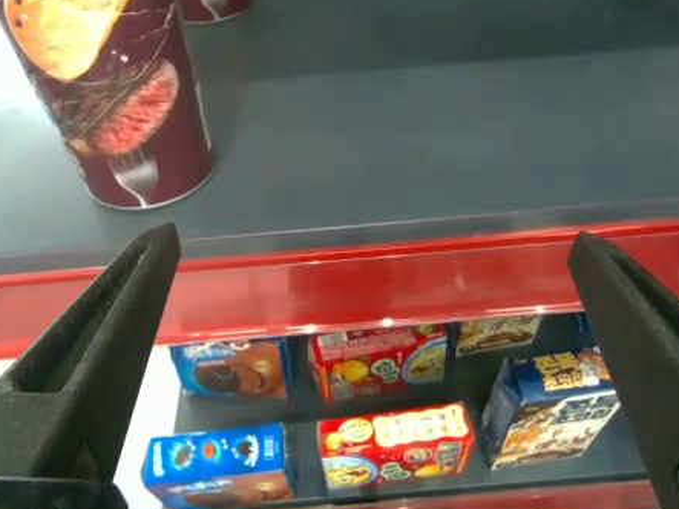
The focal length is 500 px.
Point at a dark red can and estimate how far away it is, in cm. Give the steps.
Position in the image: (114, 92)
Opposite edges: (48, 112), (185, 44)
Size in the image = √((185 − 48)² + (112 − 44)²) = 153 px
Physical size ≈ 6.2 cm
Distance = focal length × physical size ÷ size in the image = 500 × 6.2 ÷ 153 = 20.3 cm
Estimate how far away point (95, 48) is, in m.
0.180
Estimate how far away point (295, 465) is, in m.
0.534
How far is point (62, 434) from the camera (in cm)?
7.3
